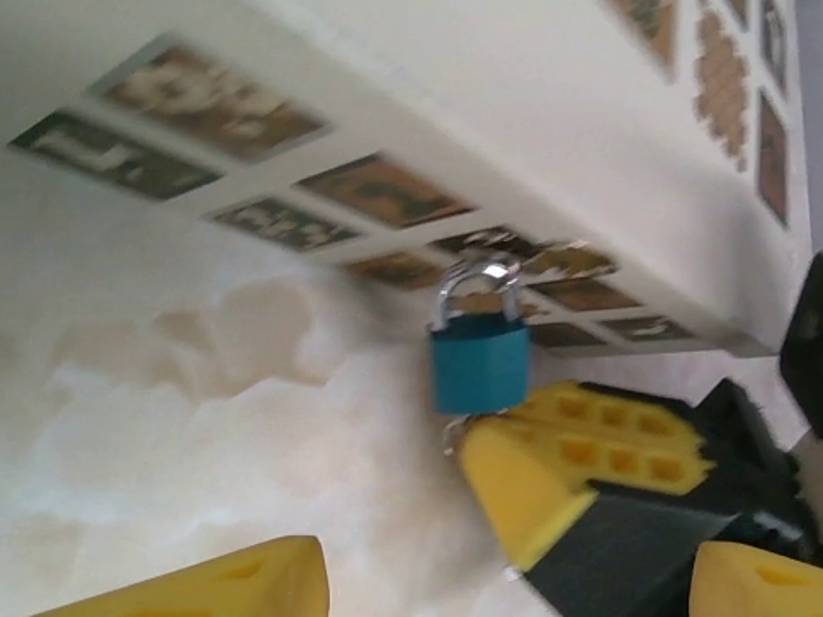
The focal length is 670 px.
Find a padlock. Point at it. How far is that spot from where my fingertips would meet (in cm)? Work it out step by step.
Where the fingertips would meet: pixel (509, 574), depth ≈ 9.4 cm
Padlock: pixel (478, 349), depth ≈ 16.2 cm
Ahead = object depth − fingertip depth = 16.2 − 9.4 = 6.8 cm
Right of the fingertips ≈ -0.7 cm
Down from the fingertips ≈ -3.0 cm
Distance = √(ahead² + right² + down²) = √(6.8² + (-0.7)² + (-3.0)²) = 7.5 cm
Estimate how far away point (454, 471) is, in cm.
21.6
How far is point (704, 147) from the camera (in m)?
0.177
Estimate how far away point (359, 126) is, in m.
0.107
